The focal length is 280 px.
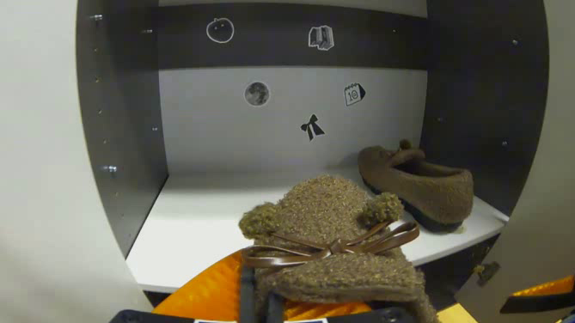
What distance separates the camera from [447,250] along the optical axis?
0.903 ft

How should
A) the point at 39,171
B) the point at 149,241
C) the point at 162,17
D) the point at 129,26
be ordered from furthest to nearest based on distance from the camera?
the point at 162,17 > the point at 149,241 > the point at 129,26 > the point at 39,171

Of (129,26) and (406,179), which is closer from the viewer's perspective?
(129,26)

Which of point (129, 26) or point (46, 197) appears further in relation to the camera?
point (129, 26)

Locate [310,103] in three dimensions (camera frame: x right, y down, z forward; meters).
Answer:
(0.039, -0.106, 0.434)

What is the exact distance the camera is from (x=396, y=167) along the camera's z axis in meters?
0.395

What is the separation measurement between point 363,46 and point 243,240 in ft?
1.217

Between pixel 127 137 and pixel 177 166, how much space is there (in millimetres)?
193

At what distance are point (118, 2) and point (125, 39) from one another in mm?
51

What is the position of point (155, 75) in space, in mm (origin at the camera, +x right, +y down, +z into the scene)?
(-202, -146, 365)

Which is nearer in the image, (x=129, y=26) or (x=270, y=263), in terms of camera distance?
(x=270, y=263)

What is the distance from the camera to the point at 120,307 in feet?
0.544

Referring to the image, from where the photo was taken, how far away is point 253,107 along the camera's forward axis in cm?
42.9

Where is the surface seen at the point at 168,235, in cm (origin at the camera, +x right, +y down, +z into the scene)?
(-13.9, 10.7, 30.1)

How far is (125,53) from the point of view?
0.240 metres

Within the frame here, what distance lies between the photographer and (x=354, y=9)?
1.211 feet

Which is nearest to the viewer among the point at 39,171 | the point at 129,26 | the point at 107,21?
the point at 39,171

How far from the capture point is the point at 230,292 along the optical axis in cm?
10.0

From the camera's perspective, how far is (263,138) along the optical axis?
456 mm

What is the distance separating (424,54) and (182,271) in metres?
0.519

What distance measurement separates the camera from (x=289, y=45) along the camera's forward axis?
0.387m

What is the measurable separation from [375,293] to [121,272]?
20.1 centimetres

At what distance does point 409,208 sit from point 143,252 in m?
0.341
